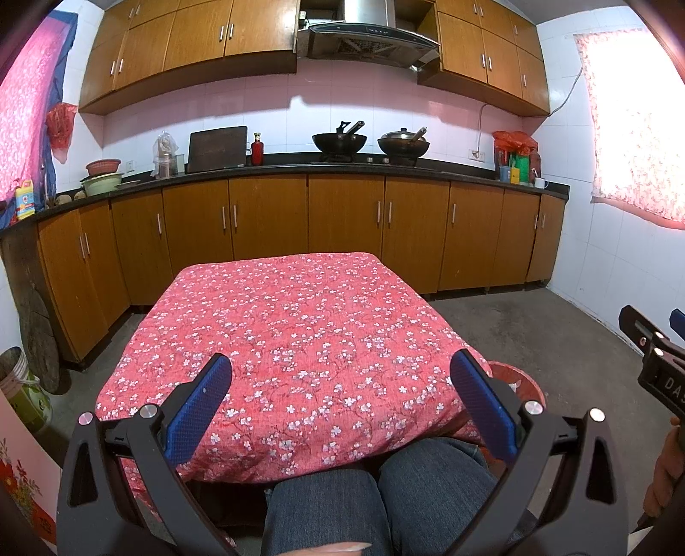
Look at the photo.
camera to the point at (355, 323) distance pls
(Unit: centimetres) Estimated at 42.5 cm.
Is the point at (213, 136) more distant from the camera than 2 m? No
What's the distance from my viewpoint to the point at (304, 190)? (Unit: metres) 1.191 m.
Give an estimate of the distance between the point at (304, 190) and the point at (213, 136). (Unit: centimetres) That's roughly 90.1 cm.
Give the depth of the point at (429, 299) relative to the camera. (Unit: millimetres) I'd say 1593 mm.
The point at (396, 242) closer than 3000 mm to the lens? Yes
